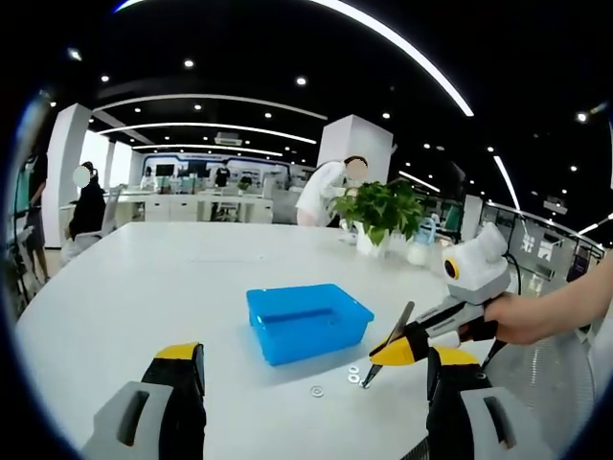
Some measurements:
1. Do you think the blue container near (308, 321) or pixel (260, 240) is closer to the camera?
The blue container near (308, 321), by the look of it.
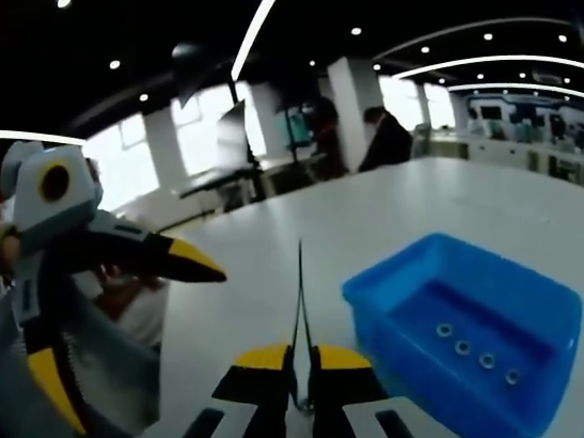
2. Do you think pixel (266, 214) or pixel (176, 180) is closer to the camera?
Pixel (266, 214), by the look of it.
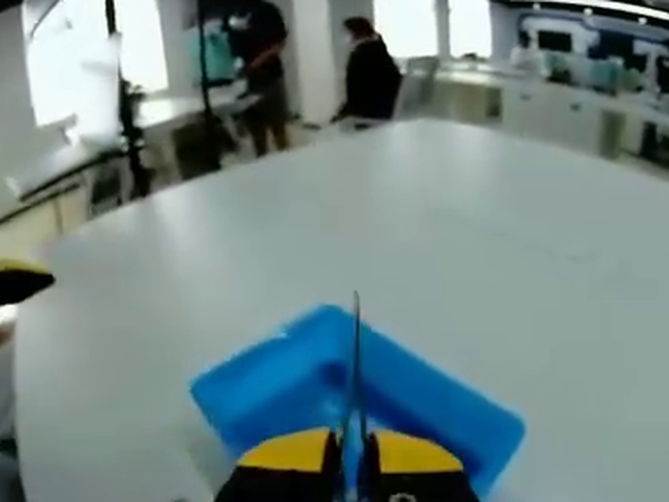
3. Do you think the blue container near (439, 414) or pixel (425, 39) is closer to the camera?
The blue container near (439, 414), by the look of it.
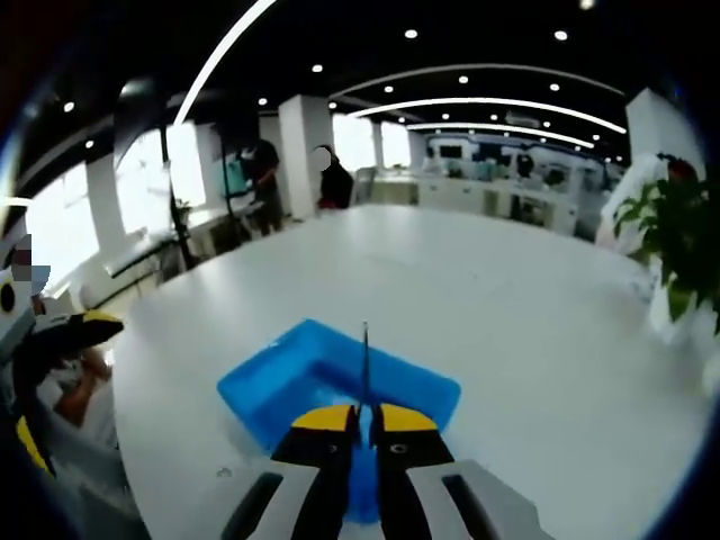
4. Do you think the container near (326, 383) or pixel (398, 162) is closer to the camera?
The container near (326, 383), by the look of it.
